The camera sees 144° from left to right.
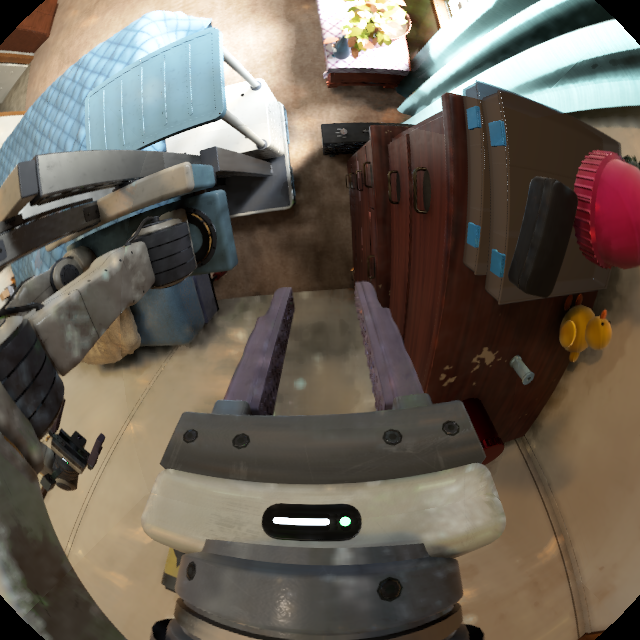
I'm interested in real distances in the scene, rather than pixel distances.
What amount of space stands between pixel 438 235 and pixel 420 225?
0.088 m

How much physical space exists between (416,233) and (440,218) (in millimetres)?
126

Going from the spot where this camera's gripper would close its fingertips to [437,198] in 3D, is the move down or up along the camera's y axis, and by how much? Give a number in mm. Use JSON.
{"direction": "up", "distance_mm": 180}

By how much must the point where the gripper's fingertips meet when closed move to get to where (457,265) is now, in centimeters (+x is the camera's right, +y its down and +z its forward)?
(20.5, -6.6, 17.2)

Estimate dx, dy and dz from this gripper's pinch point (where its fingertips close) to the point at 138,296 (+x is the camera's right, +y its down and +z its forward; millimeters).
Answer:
(-248, -16, 115)

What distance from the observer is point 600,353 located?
1.159ft

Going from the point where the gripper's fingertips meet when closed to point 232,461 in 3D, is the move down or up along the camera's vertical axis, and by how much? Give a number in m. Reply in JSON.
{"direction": "down", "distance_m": 0.049}

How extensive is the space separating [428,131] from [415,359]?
0.473 m

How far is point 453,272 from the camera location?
0.346 m

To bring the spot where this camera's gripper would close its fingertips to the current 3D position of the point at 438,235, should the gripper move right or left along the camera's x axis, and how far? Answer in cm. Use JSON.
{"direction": "right", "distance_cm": 19.2}

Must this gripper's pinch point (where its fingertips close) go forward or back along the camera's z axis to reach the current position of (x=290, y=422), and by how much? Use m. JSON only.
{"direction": "back", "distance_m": 0.107}

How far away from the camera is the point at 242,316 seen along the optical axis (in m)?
1.680

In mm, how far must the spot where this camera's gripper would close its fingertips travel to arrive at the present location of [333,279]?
1736

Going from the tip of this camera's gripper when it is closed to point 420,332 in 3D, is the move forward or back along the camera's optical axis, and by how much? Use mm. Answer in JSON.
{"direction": "forward", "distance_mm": 345}

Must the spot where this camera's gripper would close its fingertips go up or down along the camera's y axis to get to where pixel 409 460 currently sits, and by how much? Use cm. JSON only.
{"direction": "down", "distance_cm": 4.7}

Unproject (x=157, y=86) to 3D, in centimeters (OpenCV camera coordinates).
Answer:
(-43.4, -62.3, 36.8)

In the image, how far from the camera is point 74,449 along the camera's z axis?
266 millimetres

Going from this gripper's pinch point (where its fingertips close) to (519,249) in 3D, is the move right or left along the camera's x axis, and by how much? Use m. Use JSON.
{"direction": "right", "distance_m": 0.231}

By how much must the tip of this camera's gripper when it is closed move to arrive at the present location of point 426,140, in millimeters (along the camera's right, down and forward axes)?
(178, -289, 162)

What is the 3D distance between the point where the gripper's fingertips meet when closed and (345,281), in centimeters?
174.7
